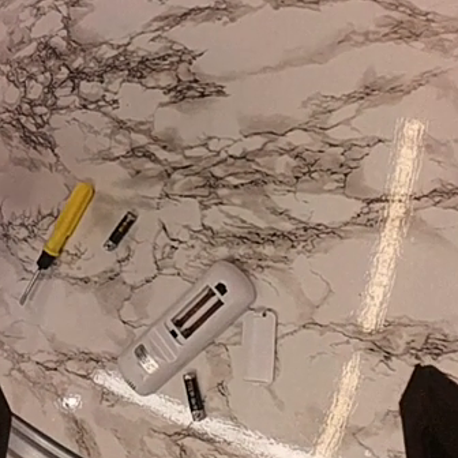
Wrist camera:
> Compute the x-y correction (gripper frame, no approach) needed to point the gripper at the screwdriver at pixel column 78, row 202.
119 mm to the left and 148 mm down
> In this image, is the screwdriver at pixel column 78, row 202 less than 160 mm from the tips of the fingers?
No
